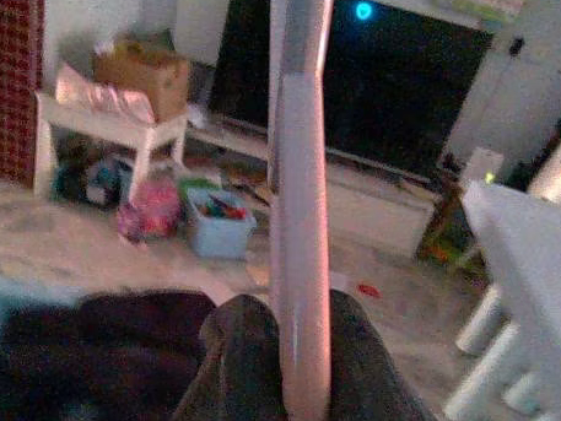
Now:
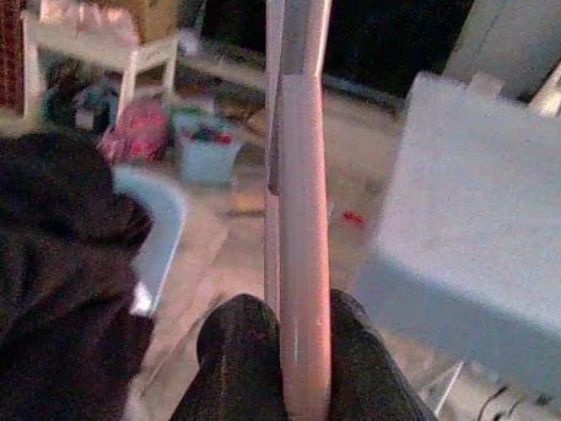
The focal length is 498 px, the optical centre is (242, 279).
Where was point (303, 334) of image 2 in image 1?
moved
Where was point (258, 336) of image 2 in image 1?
on the gripper
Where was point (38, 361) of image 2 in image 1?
out of view
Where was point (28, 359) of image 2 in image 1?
out of view
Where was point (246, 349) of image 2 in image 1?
on the gripper
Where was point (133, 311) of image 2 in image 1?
out of view
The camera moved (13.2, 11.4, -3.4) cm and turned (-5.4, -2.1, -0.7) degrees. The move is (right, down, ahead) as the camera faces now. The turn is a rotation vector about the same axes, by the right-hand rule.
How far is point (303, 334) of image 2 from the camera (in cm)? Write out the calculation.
Match in image 1: it moved, so can't triangulate
Depth by eye: about 6.9 cm
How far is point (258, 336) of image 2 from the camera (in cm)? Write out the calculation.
Match in image 1: it moves with the camera, so can't triangulate
Depth by eye: about 7.7 cm
